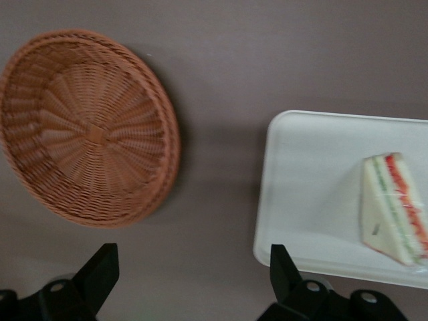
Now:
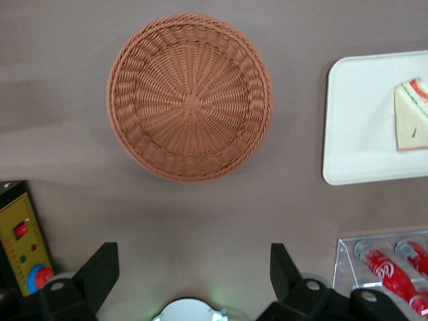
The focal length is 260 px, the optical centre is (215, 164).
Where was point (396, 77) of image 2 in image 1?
[366, 147]
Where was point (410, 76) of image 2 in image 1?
[388, 149]
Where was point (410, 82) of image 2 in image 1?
[386, 157]
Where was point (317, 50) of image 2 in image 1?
[257, 94]
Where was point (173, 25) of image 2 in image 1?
[63, 41]
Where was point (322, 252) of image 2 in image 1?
out of view
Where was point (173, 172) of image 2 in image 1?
[65, 209]
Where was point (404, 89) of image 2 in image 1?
[374, 166]
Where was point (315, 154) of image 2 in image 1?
[249, 222]
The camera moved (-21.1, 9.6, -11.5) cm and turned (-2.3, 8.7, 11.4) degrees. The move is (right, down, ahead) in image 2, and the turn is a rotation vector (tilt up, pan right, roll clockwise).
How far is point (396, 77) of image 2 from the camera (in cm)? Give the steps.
Same point in image 1: (366, 147)
Lens distortion: small
With the camera's turn undone = (366, 147) rotated by (2.3, -8.7, -11.4) degrees = (311, 114)
Disparity in x = 311 − 396 = -85 px
Pixels from centre = 311 − 215 = 96 px
Depth = (focal length × move right − pixels from centre × move ahead) ÷ disparity = (260 × (-21.1) − 96 × (-11.5)) ÷ (-85) = (-5486 − (-1104)) ÷ (-85) = -4382 ÷ (-85) = 51.6 cm
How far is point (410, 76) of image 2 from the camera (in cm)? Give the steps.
Same point in image 1: (388, 149)
Lens distortion: small
With the camera's turn undone = (388, 149) rotated by (2.3, -8.7, -11.4) degrees = (330, 113)
Disparity in x = 330 − 410 = -80 px
Pixels from centre = 330 − 215 = 115 px
Depth = (focal length × move right − pixels from centre × move ahead) ÷ disparity = (260 × (-21.1) − 115 × (-11.5)) ÷ (-80) = (-5486 − (-1322.5)) ÷ (-80) = -4163.5 ÷ (-80) = 52.0 cm
